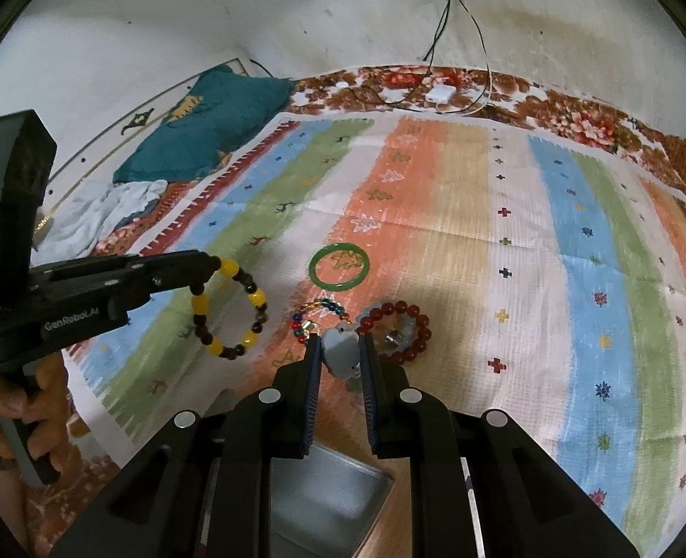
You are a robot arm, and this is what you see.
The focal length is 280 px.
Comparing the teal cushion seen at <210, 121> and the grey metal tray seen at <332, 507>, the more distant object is the teal cushion.
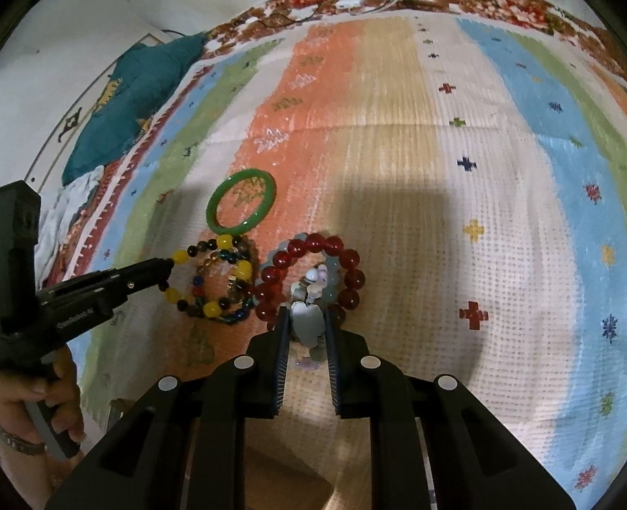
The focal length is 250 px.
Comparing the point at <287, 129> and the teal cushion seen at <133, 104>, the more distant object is the teal cushion seen at <133, 104>.
